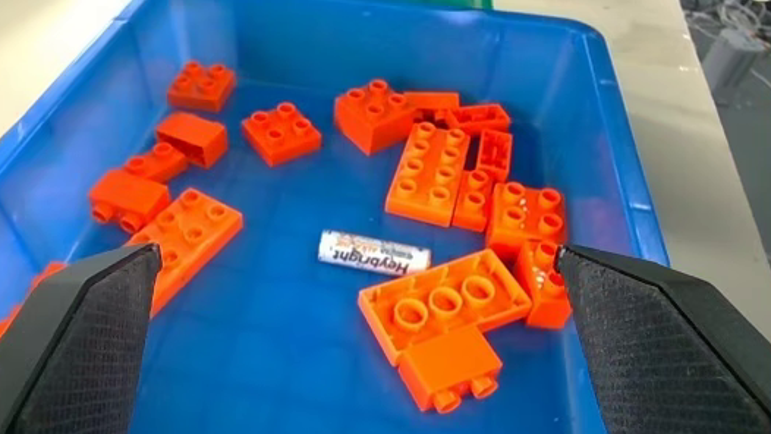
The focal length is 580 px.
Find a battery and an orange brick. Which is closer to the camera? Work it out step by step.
Battery: pixel (346, 249), depth ~ 23.4 cm
Orange brick: pixel (282, 135), depth ~ 27.8 cm
Depths: 23.4 < 27.8
Closer: battery
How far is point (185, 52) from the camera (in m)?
0.322
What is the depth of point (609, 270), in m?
0.087
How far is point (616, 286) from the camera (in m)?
0.085
